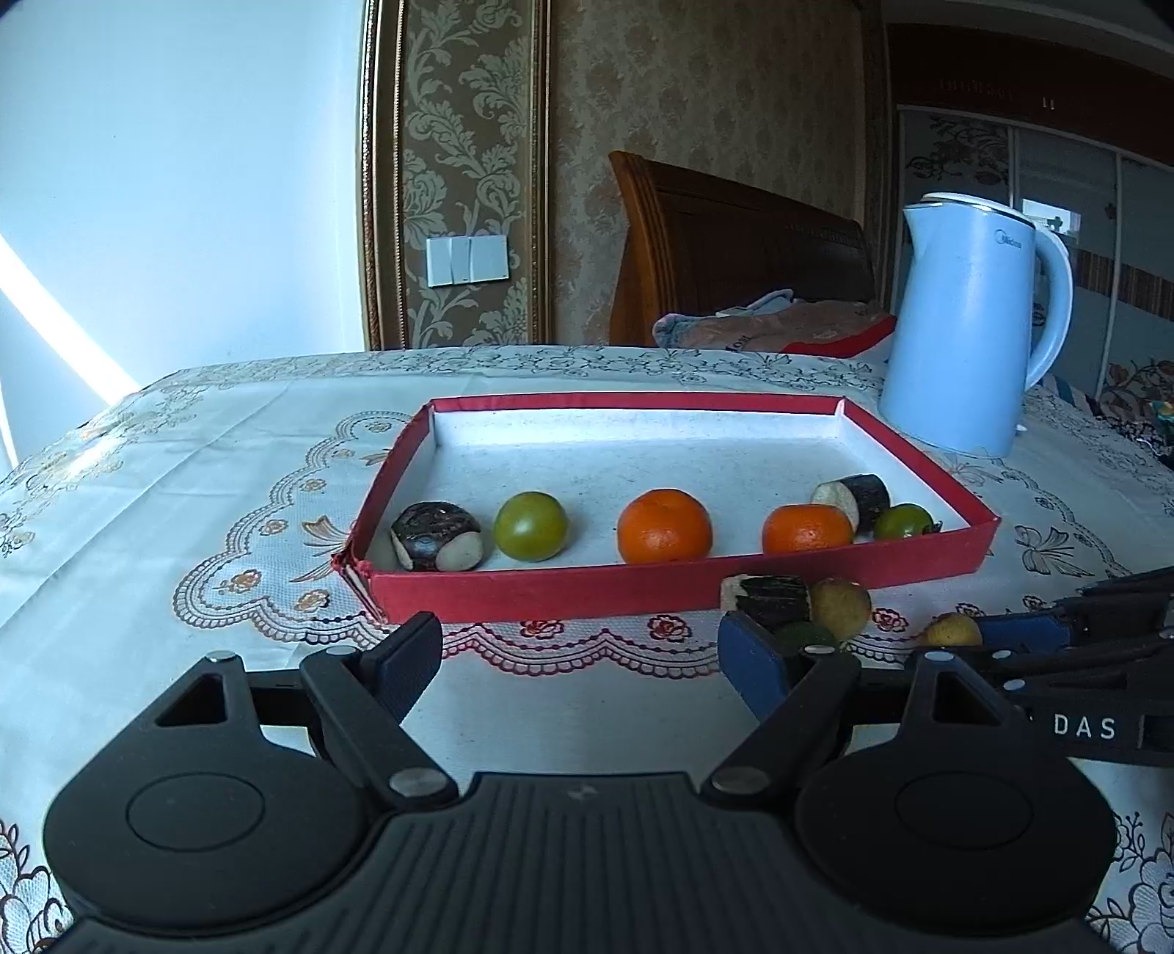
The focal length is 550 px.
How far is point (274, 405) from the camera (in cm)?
47.4
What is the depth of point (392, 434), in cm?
41.0
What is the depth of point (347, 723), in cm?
7.1
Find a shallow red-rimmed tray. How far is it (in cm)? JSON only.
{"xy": [748, 455], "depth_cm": 37.0}
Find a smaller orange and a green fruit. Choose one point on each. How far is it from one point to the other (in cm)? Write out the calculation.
Smaller orange: at (792, 528), depth ≈ 23.5 cm
Green fruit: at (532, 525), depth ≈ 24.9 cm
Offset in the image plane ≈ 11.8 cm
Depth offset = 24.9 − 23.5 = 1.4 cm
Distance = √(offset in the image plane² + depth offset²) = √(11.8² + 1.4²) = 11.9 cm
